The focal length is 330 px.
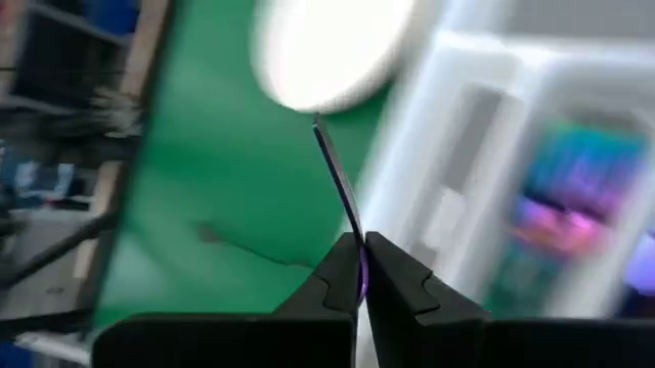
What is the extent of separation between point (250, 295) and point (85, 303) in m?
0.546

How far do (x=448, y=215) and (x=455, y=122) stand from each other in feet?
0.206

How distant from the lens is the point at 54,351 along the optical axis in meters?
0.597

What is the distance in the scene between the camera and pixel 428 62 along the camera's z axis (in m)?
0.197

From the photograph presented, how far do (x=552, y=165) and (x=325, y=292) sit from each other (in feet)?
0.507

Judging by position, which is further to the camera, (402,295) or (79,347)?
(79,347)

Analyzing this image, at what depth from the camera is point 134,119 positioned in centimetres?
60.2

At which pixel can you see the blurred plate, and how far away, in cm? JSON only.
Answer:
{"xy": [328, 41], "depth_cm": 32.5}

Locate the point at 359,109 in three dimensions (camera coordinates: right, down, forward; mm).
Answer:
(27, -67, 291)

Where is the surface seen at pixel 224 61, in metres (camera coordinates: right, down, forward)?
(-0.148, -0.176, 0.468)

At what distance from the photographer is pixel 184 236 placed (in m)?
0.473

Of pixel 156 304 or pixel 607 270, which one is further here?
pixel 156 304

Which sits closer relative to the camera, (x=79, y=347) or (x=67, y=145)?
(x=67, y=145)

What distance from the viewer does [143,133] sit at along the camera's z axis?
0.617 meters

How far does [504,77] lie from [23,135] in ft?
2.102

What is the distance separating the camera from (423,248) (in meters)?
0.232

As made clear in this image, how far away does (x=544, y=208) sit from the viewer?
16.8 cm

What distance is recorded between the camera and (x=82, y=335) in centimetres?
64.5
